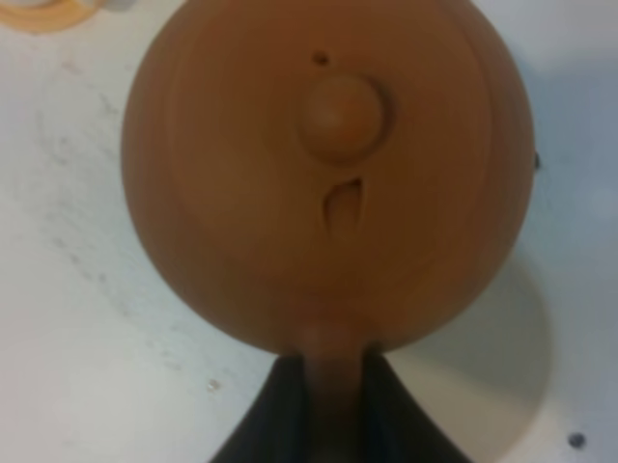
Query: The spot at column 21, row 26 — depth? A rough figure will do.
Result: 26cm
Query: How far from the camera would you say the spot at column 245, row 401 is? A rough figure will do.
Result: 25cm
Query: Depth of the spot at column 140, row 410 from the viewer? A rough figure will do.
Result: 25cm
